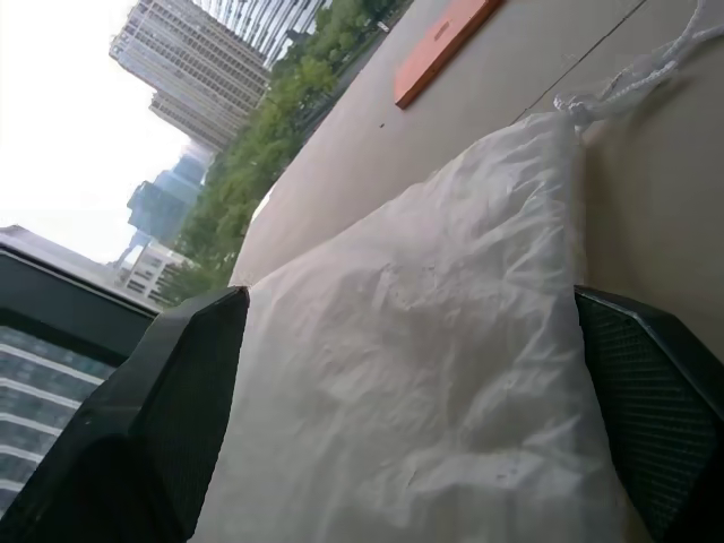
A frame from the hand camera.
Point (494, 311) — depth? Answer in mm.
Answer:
Around 101 millimetres.
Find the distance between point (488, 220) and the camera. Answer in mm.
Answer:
It's 124 millimetres away.
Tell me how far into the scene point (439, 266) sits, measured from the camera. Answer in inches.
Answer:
5.0 inches, roughly.
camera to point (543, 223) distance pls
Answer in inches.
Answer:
I'd estimate 4.2 inches.
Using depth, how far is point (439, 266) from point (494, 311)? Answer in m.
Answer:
0.030 metres or so.
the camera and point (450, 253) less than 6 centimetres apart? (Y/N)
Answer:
N
